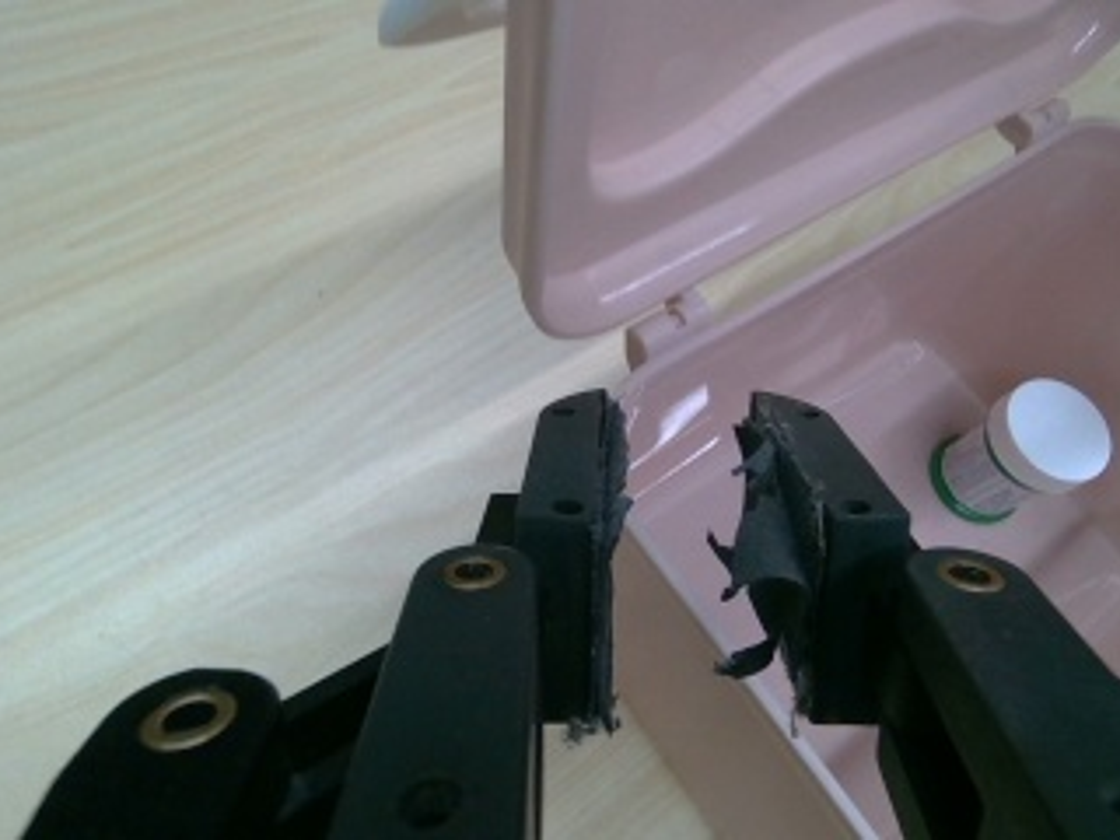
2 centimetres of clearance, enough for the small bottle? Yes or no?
no

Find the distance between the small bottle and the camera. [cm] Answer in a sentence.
Seen from the camera, the small bottle lies at a depth of 26.4 centimetres.

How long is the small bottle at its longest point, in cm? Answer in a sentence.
The estimate for the length of the small bottle is 6.3 centimetres.

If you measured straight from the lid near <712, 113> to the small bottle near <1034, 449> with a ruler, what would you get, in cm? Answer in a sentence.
Measured in 3D, the distance from the lid near <712, 113> to the small bottle near <1034, 449> is 18.1 centimetres.

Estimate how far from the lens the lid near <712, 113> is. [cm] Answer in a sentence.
Measured from the camera, the lid near <712, 113> is 15.7 centimetres away.

